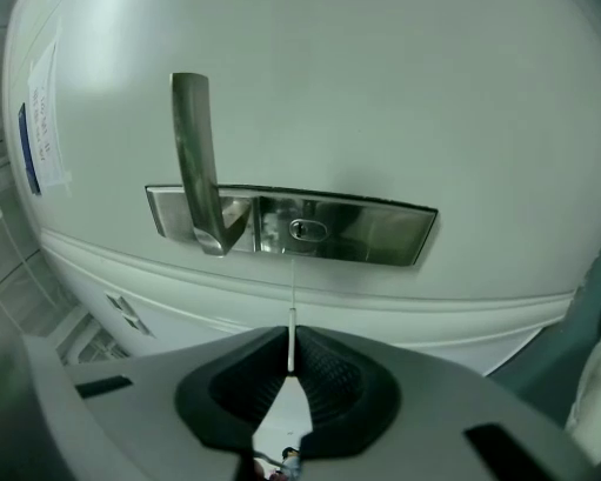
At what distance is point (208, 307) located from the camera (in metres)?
0.262

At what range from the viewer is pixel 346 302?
9.49 inches

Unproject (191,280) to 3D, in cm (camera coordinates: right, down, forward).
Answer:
(-17.6, 6.5, 25.4)

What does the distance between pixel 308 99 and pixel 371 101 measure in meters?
0.051

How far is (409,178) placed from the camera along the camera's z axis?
0.476ft

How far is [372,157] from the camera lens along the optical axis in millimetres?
141

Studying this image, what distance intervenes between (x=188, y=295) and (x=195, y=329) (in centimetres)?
15.2

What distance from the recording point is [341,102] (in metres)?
0.120

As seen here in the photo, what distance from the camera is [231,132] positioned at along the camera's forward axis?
0.457 ft

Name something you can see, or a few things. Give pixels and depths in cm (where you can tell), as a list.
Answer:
- door lock (307, 231): 17.5 cm
- key (293, 323)

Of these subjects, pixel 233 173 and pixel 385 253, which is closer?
pixel 233 173

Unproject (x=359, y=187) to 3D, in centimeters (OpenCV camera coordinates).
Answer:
(5.4, -4.8, 15.6)

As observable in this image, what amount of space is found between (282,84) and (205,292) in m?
0.288

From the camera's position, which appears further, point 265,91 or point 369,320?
point 369,320

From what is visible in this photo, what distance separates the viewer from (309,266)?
0.212 meters

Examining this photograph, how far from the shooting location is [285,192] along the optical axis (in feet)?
0.527

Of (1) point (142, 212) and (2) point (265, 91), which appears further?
(1) point (142, 212)

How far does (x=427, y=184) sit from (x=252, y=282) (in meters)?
0.240
